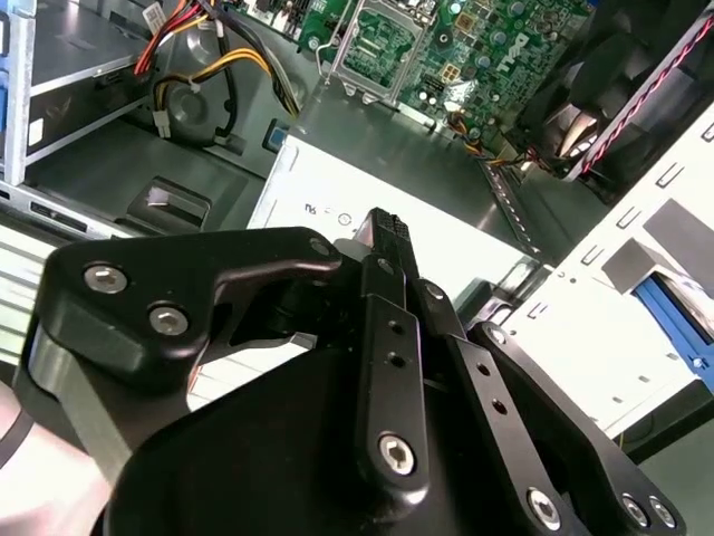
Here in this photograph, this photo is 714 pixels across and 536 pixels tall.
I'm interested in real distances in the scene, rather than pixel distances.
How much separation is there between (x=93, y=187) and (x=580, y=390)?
51.0cm

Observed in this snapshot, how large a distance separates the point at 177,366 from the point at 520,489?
0.183ft

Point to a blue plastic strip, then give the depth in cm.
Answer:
(669,324), 32.6 cm

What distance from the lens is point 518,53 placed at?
29.3 cm

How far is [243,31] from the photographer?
0.285m

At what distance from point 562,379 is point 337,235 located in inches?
15.26

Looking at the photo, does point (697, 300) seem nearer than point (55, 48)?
No

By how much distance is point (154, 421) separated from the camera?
2.63 inches

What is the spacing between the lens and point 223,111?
33.5 centimetres

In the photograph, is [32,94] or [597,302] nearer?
[32,94]

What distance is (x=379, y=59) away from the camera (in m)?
0.298

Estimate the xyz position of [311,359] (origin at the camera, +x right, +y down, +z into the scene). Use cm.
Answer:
(-0.9, 1.8, 8.7)

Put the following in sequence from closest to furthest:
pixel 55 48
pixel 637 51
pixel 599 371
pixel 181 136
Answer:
pixel 637 51 → pixel 55 48 → pixel 181 136 → pixel 599 371

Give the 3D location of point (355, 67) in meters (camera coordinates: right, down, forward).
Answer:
(0.000, -0.134, 0.297)

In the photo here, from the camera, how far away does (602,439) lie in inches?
3.66

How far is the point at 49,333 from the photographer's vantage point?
70mm

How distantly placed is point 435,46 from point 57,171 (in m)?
0.247

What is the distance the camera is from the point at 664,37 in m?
0.186
